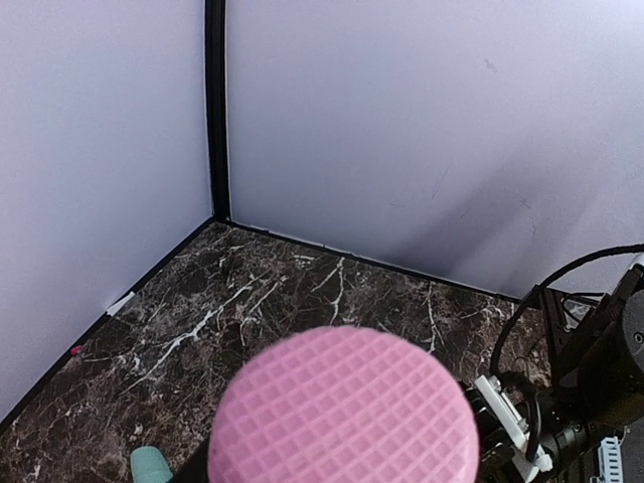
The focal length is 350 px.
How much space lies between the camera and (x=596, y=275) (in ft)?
1.821

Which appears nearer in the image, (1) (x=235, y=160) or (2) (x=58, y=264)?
(2) (x=58, y=264)

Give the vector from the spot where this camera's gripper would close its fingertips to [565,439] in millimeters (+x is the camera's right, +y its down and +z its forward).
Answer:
(141, 57, 45)

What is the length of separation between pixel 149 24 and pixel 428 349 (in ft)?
2.206

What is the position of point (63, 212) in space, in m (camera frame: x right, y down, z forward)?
(-0.352, -0.043, 0.398)

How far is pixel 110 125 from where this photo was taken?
437 millimetres

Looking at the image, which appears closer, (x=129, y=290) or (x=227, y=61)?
(x=129, y=290)

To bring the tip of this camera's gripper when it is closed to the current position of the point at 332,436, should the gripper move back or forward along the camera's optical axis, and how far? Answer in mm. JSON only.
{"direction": "back", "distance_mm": 50}

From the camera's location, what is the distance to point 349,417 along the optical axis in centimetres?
4.5

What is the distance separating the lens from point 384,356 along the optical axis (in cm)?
5.2

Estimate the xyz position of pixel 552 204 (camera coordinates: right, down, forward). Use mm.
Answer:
(438, -70, 526)

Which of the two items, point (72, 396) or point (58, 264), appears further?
point (58, 264)

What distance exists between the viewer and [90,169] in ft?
1.398

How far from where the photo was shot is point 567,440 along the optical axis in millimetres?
137

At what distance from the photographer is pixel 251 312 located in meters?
0.530

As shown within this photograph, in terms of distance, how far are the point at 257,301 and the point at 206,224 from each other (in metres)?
0.286

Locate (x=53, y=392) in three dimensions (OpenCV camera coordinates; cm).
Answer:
(-36.5, 21.0, 35.7)

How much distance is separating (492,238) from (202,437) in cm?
59.3

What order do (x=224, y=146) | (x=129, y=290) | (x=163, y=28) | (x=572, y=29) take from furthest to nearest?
(x=224, y=146), (x=129, y=290), (x=163, y=28), (x=572, y=29)

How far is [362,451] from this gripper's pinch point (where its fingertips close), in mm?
58

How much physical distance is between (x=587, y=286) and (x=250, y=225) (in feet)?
2.575

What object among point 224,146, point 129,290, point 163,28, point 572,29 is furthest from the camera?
point 224,146

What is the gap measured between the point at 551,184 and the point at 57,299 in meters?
0.833

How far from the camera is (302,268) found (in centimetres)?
62.9

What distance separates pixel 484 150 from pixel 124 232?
2.073ft

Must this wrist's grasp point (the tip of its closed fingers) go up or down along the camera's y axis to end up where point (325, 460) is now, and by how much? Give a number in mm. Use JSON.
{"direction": "up", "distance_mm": 25}

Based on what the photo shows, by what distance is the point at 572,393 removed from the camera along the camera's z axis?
153 mm
